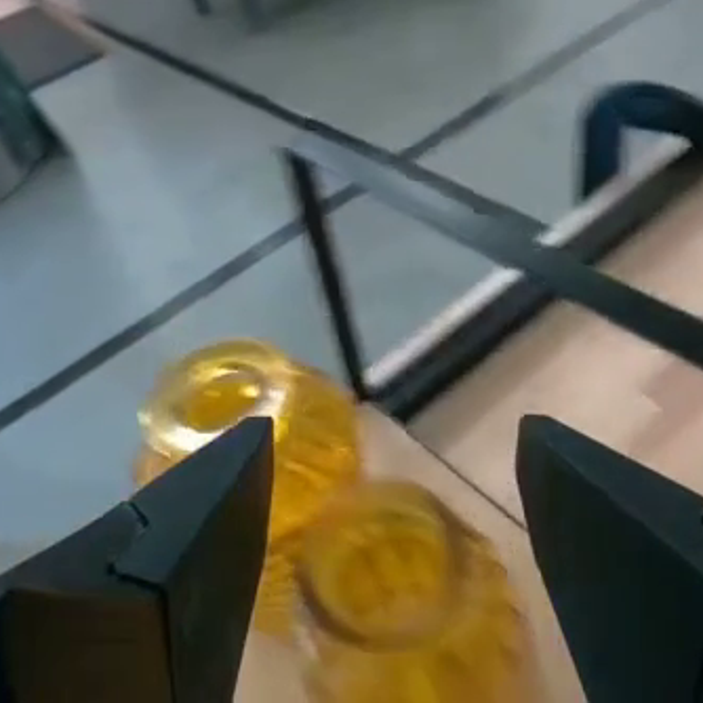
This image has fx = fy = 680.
1. Determine whether the gripper is lined up with the amber vase at pixel (390, 565) to a tolerance of 0.02 meters.
nope
2. Suppose you drive the end effector forward by 0.04 meters. Would you still come up short of the amber vase at pixel (390, 565)?
nope
